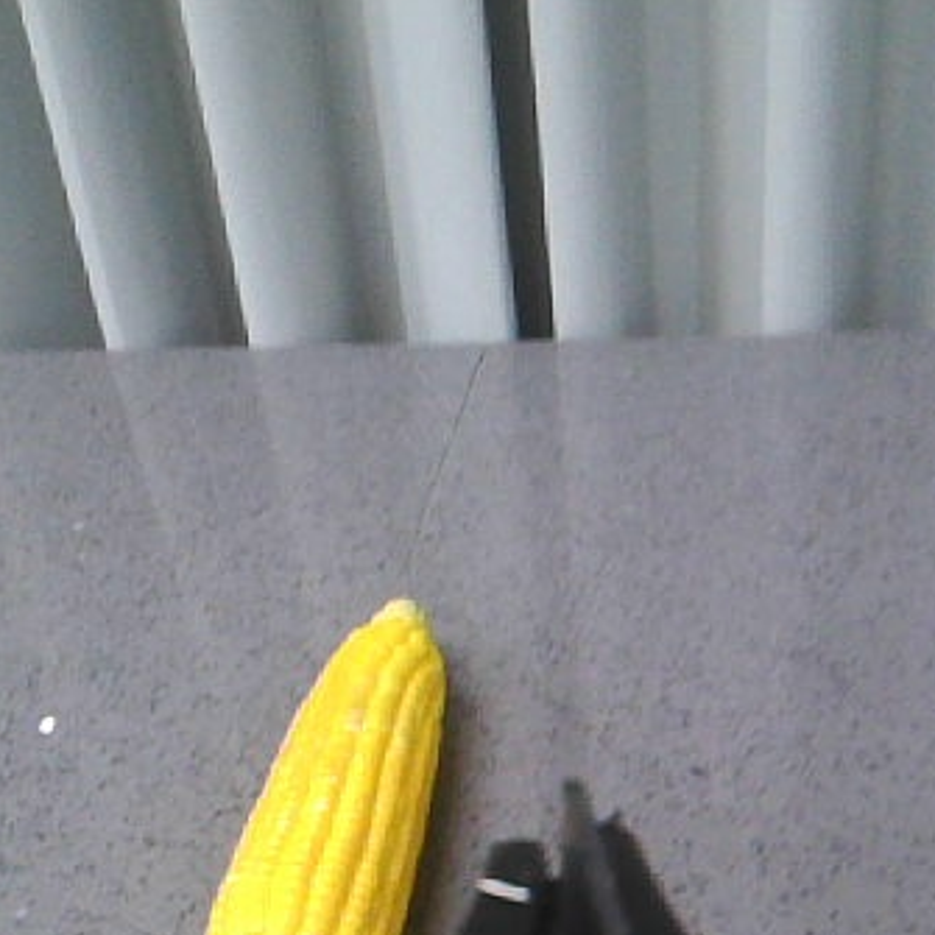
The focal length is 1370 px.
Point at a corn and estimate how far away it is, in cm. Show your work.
Pixel: (333, 827)
Endpoints: (260, 797), (424, 851)
Size in the image = sqrt((424 - 260)^2 + (851 - 797)^2) = 173 px
Physical size: about 4.9 cm
Depth = focal length * physical size / size in the image = 1370 * 4.9 / 173 = 38.8 cm
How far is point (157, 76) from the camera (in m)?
0.741
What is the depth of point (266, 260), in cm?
77.2
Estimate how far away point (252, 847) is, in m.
0.363
